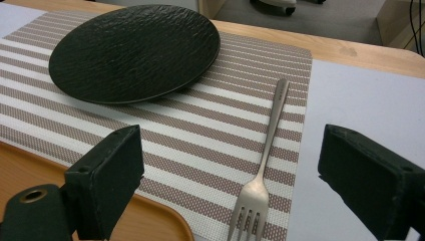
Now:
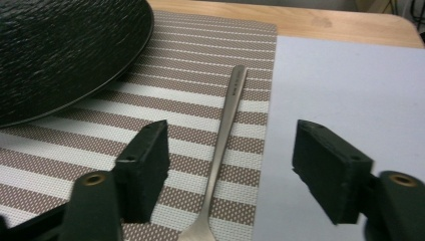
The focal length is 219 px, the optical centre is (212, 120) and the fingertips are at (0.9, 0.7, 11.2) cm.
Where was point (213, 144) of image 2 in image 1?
[264, 132]
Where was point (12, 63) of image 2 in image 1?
[113, 61]
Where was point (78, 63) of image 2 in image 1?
[162, 65]
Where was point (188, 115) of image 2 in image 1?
[245, 111]
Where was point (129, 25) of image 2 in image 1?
[199, 41]
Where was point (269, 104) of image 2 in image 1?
[305, 109]
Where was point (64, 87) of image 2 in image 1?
[155, 82]
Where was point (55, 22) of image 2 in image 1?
[140, 33]
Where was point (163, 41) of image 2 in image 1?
[226, 56]
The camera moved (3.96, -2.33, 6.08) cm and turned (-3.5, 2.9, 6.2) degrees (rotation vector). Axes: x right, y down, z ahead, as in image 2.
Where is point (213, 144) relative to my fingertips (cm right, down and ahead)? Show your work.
In image 1: (264, 132)
Lens distortion: small
Corrected for the turn = (264, 132) rotated by (3.5, -2.9, -6.2) degrees = (253, 114)
Disparity in x = 253 − 213 = 40 px
Pixels from centre = 253 − 212 = 41 px
Depth = (focal length × move right − pixels from centre × move ahead) / disparity = (219 × 3.96 − 41 × 6.08) / 40 = (867.24 − 249.28) / 40 = 617.96 / 40 = 15.4 cm
Right of the camera = (x − centre x) × depth / focal length = (213 − 212) × 15.4 / 219 = 0.1 cm
Down from the camera = (y − centre y) × depth / focal length = (144 − 120) × 15.4 / 219 = 1.7 cm
Offset = (right, down, depth) − fingertips = (0.1, 1.7, 15.4) − (0.9, 0.7, 11.2) = (-0.8, 1.0, 4.2) cm
Between the fingers? no
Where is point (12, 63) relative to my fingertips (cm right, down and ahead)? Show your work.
In image 1: (113, 61)
Lens distortion: small
Corrected for the turn = (113, 61) rotated by (3.5, -2.9, -6.2) degrees = (91, 57)
Disparity in x = 91 − 12 = 79 px
Pixels from centre = 91 − 212 = -121 px
Depth = (focal length × move right − pixels from centre × move ahead) / disparity = (219 × 3.96 − (-121) × 6.08) / 79 = (867.24 − (-735.68)) / 79 = 1602.92 / 79 = 20.3 cm
Right of the camera ≈ -18.7 cm
Down from the camera ≈ -5.3 cm
Offset = (right, down, depth) − fingertips = (-18.7, -5.3, 20.3) − (0.9, 0.7, 11.2) = (-19.6, -6.0, 9.1) cm
Between the fingers? no
